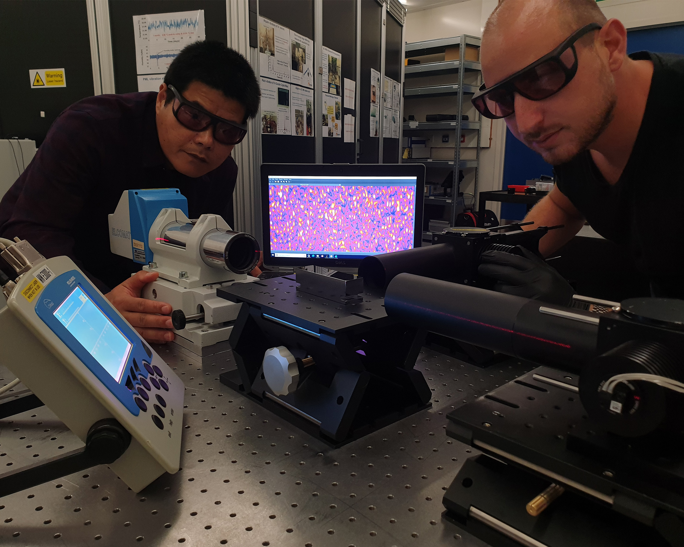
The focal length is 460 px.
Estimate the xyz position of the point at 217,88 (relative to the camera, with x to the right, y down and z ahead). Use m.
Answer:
(-0.35, -0.53, 1.32)

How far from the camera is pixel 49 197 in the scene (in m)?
1.31

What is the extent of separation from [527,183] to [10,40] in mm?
4186

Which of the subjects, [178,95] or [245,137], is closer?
[178,95]

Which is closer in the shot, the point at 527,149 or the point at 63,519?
the point at 63,519

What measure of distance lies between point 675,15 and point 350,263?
4619mm

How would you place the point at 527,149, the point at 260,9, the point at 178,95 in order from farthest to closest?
the point at 527,149 → the point at 260,9 → the point at 178,95

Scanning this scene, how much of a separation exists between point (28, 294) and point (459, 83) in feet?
16.7

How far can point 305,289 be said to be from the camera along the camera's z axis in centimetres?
81

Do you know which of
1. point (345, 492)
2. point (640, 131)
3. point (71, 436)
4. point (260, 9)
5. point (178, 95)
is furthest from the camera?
point (260, 9)

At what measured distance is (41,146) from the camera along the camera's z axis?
1.39 meters

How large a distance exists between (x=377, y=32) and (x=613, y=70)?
2697 millimetres

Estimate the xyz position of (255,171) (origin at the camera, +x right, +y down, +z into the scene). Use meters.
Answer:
(-0.40, -0.47, 2.15)

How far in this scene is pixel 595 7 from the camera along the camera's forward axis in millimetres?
883

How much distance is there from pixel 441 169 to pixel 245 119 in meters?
4.77

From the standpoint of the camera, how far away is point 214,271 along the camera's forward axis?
3.62 ft

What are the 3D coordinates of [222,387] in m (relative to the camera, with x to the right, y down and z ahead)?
(-0.23, 0.22, 0.87)

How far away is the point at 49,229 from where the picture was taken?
129 cm

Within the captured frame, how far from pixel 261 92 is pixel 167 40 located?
1.44 ft

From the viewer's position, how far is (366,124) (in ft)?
10.7

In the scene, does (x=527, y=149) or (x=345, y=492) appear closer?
(x=345, y=492)

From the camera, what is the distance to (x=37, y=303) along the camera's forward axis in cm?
51

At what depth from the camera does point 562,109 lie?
86 centimetres
